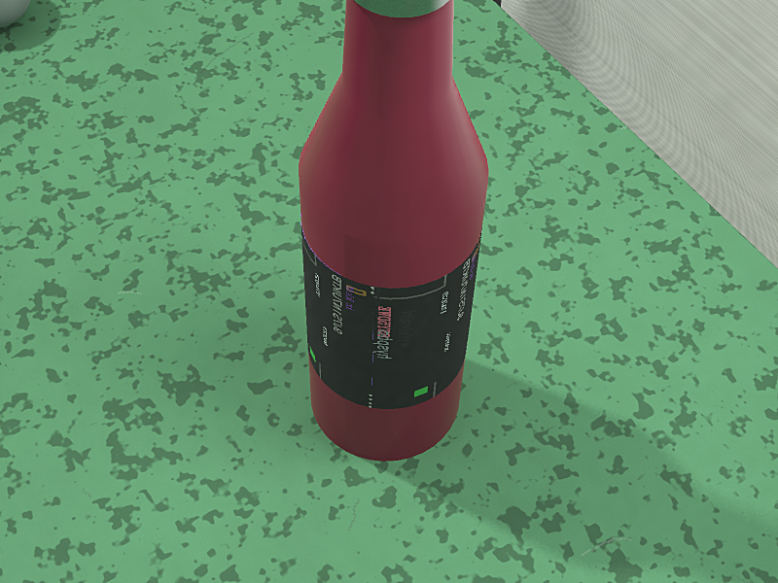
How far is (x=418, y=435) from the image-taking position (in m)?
0.48

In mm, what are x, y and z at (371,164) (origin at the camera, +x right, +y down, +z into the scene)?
(-5, -37, 368)

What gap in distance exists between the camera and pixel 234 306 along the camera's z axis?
536 mm

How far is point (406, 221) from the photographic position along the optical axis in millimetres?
378

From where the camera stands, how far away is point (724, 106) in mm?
1013

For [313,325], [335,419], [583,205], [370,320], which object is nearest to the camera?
[370,320]

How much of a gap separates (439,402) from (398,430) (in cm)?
1.9

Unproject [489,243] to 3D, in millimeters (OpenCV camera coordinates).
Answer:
(44, -21, 558)

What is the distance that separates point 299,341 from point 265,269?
4.0 cm

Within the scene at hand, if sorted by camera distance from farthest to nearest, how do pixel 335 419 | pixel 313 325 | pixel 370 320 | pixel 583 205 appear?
1. pixel 583 205
2. pixel 335 419
3. pixel 313 325
4. pixel 370 320

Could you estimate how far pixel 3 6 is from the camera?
23.87 inches

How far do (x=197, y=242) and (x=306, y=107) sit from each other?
0.307ft

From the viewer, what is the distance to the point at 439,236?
38.5cm

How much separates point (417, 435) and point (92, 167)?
8.15 inches

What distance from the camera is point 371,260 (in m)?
0.39

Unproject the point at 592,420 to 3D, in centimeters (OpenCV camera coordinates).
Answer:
(8.1, 5.1, 50.7)

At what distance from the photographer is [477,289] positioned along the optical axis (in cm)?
54.4

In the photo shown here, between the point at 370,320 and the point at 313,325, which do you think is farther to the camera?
the point at 313,325

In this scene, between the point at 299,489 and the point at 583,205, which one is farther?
the point at 583,205

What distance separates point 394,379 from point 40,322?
0.558ft

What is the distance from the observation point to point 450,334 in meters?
0.44

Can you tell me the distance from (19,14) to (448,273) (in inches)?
12.58
